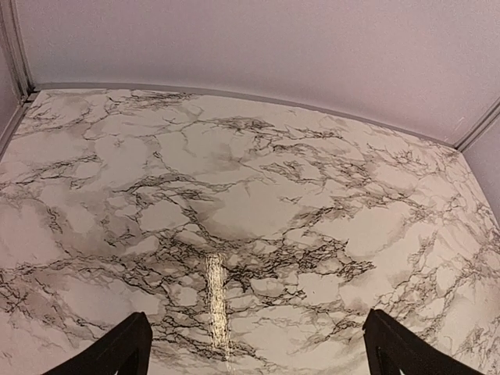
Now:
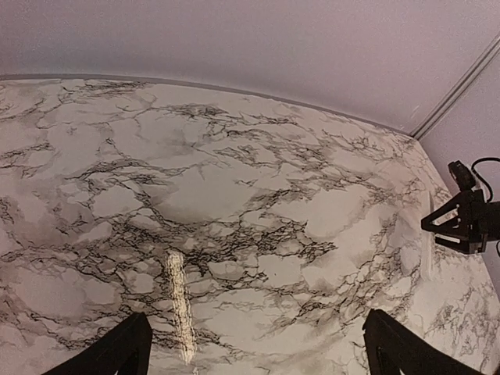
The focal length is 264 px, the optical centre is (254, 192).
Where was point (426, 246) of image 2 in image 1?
[462, 266]
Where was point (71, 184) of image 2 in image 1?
[119, 197]
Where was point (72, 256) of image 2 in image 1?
[119, 268]
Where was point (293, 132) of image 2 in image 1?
[338, 146]
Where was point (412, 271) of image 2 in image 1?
[447, 292]
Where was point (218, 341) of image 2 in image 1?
[254, 354]
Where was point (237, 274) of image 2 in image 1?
[277, 291]
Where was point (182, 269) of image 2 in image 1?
[225, 284]
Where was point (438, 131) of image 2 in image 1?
[482, 144]
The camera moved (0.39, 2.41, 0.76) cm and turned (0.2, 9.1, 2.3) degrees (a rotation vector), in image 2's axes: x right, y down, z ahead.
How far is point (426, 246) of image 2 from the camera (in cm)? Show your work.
Same point in image 1: (462, 266)
Lens distortion: too large to triangulate
Depth ≈ 33.3 cm
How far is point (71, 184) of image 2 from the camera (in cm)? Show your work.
Same point in image 1: (119, 197)
Lens distortion: too large to triangulate
Depth ≈ 25.5 cm
